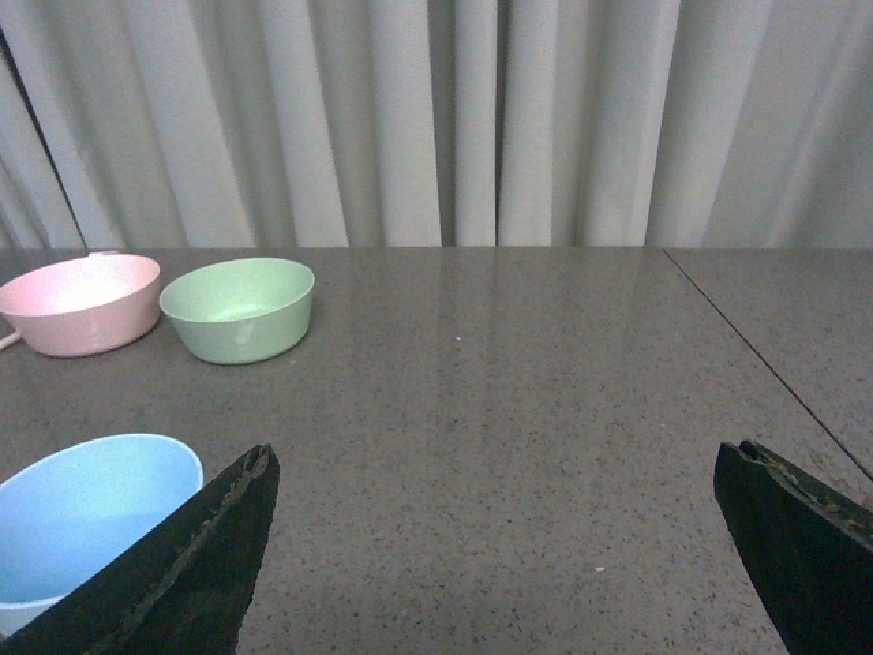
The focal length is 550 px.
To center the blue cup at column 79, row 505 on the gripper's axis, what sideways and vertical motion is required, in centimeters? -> 15.7 cm left, then 10.4 cm down
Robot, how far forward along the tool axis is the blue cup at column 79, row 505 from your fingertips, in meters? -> 0.081 m
